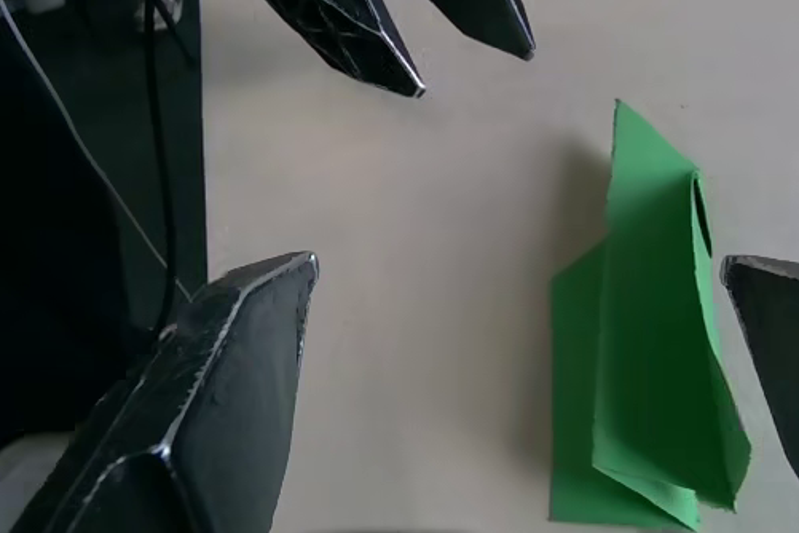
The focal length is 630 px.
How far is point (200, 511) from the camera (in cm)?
6.0
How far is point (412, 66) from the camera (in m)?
0.176
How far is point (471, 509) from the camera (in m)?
0.162
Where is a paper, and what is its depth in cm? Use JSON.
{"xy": [651, 444], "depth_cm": 14.9}
